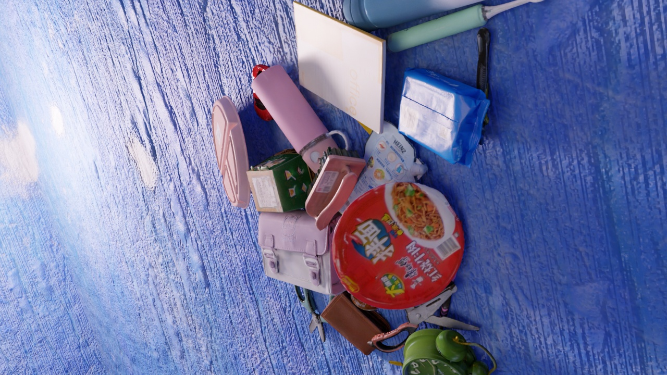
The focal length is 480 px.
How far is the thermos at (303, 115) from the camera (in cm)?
81.4
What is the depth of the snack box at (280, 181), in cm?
87.1
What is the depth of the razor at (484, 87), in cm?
60.5
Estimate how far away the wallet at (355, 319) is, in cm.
90.1
